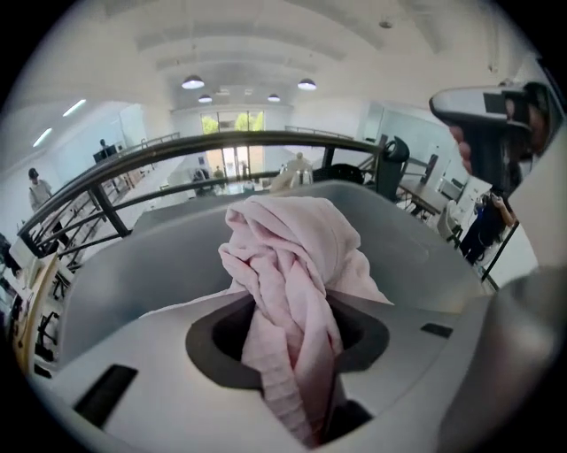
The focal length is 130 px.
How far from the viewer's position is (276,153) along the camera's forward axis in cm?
723.0

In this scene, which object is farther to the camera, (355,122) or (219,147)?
(355,122)

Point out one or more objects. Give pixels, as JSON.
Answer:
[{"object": "pink cloth", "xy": [291, 247]}]

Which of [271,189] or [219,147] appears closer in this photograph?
[271,189]

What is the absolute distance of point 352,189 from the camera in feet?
1.201

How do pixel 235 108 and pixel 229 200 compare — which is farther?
pixel 235 108

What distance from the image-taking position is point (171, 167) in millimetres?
3772

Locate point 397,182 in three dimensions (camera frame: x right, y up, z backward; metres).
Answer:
(0.949, 0.358, -0.919)

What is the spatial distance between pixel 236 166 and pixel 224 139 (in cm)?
800.8

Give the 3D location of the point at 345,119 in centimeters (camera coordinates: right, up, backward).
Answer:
(200.6, 358.9, -362.2)

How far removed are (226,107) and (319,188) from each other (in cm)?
741.9

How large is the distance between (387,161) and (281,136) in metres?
0.714

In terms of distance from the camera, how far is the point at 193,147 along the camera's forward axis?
48.8cm

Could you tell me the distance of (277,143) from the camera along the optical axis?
2.094ft

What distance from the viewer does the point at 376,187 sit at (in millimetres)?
802

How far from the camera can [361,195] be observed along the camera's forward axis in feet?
1.197

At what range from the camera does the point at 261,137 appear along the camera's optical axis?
1.930 ft

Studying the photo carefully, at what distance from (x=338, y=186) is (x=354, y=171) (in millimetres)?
470
